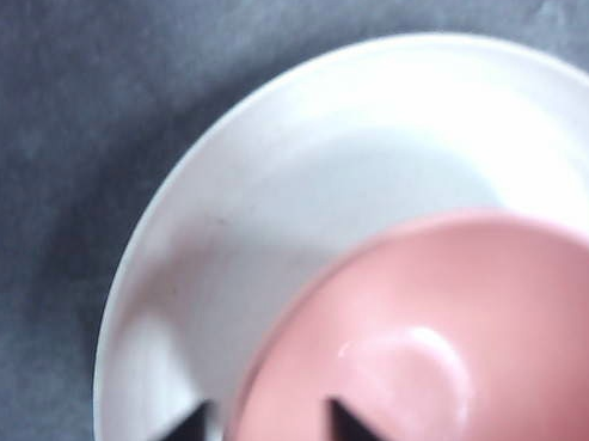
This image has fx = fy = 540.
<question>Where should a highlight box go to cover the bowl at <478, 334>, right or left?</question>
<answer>right</answer>
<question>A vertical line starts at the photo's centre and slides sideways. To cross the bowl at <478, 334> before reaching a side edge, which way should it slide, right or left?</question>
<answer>right</answer>
